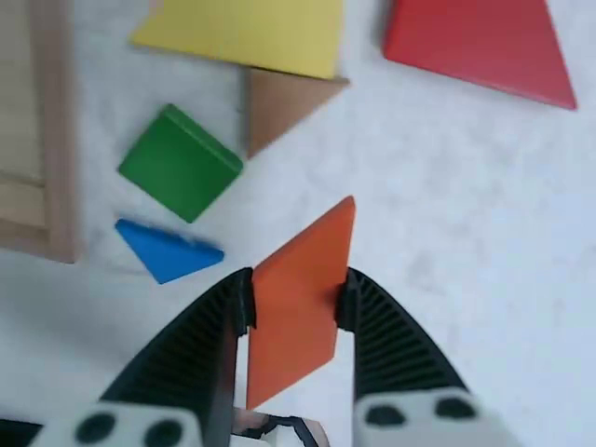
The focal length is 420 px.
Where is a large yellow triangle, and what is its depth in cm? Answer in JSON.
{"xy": [251, 33], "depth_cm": 13.9}
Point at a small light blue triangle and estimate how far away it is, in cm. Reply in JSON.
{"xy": [167, 249], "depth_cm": 18.5}
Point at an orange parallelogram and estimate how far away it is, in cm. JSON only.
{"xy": [307, 241], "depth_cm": 11.7}
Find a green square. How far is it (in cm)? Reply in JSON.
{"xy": [178, 162], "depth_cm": 16.2}
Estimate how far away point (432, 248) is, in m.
0.184
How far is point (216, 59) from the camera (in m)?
0.145
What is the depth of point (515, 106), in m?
0.150
